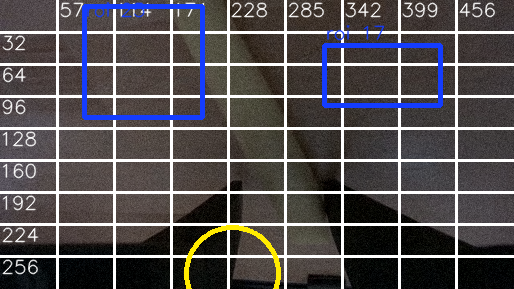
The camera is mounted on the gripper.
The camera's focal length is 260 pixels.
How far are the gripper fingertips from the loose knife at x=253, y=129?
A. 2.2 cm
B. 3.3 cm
B

